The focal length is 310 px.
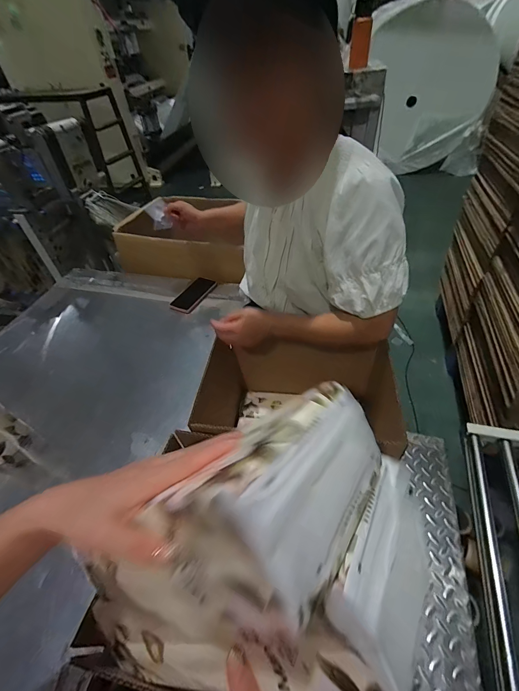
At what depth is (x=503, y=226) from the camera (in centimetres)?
115.7

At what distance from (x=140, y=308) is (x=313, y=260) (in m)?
0.564

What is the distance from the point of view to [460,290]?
145.9 centimetres

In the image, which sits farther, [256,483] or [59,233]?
[59,233]

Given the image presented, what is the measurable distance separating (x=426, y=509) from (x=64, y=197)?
176.3 centimetres

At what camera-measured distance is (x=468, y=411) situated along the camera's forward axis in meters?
1.300

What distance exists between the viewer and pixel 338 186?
0.495m

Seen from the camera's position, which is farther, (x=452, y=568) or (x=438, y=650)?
(x=452, y=568)

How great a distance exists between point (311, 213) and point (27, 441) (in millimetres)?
752

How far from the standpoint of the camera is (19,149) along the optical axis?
111.1 cm

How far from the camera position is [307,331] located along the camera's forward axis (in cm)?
58.7

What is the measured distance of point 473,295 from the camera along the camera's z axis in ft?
4.358

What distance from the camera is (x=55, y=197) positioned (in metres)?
1.323

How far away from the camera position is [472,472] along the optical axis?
2.667ft

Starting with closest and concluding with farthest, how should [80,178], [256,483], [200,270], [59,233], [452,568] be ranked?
[256,483], [452,568], [200,270], [80,178], [59,233]

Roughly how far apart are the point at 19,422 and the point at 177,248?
0.622m

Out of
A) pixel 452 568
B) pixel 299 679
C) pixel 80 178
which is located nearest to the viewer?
pixel 299 679

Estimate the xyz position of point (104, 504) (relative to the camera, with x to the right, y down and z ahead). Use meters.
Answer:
(-0.118, 0.121, 0.233)

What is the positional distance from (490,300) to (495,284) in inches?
2.44

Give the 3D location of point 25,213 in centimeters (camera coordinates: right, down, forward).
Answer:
(-98.4, -55.8, 129.0)

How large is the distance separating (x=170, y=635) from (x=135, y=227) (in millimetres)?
1158

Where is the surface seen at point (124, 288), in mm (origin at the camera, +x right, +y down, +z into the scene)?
(-440, -185, 1002)

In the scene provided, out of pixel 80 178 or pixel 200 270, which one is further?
pixel 80 178
